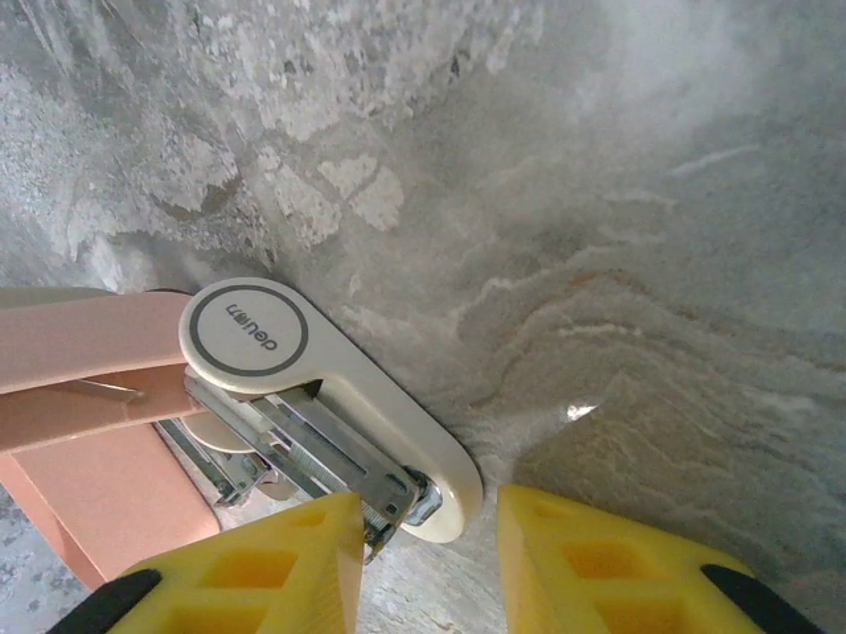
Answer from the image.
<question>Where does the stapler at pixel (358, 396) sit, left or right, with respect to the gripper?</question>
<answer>From the hand's current position, the stapler at pixel (358, 396) is to the left.</answer>
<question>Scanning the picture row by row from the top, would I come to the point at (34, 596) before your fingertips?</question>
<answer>No.</answer>
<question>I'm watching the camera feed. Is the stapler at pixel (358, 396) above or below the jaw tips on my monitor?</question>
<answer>In the picture, the stapler at pixel (358, 396) is above the jaw tips.</answer>
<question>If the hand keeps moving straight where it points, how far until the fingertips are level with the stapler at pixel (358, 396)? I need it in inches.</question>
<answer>Along the gripper's pointing direction, the stapler at pixel (358, 396) lies ahead of the fingertips by 0.4 inches.</answer>
